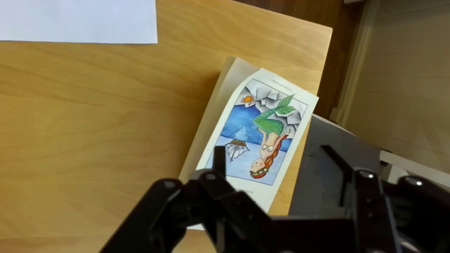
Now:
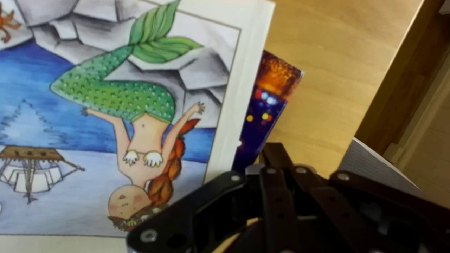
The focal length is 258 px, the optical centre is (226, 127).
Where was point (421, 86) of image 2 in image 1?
[344, 59]
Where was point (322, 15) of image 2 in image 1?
[288, 65]
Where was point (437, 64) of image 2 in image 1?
[351, 40]
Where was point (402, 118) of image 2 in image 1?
[336, 86]
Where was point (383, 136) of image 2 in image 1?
[326, 103]
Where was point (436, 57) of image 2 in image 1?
[349, 35]
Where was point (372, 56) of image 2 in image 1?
[312, 77]
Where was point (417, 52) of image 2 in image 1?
[336, 34]
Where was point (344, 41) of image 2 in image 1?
[299, 73]
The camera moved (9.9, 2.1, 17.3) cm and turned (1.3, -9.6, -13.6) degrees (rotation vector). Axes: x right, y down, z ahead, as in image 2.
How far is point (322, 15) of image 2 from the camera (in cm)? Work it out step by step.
Match in image 1: (288, 65)
Lens distortion: small
Without the rotation = (288, 65) rotated by (-1.3, 9.6, 13.6) degrees = (349, 90)
Shift in y = 90 - 15 = 75 px
Pixels from centre = 90 - 127 = -37 px
Depth = (focal length * move down - pixels from centre * move ahead) / shift = (258 * 2.1 - (-37) * 17.3) / 75 = (541.8 - (-640.1)) / 75 = 1181.9 / 75 = 15.8 cm
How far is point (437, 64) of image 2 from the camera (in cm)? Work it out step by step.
Match in image 1: (351, 40)
Lens distortion: small
Without the rotation = (351, 40) rotated by (-1.3, 9.6, 13.6) degrees = (427, 78)
Shift in y = 78 - 64 = 14 px
Pixels from centre = 78 - 127 = -49 px
Depth = (focal length * move down - pixels from centre * move ahead) / shift = (258 * 2.1 - (-49) * 17.3) / 14 = (541.8 - (-847.7)) / 14 = 1389.5 / 14 = 99.2 cm
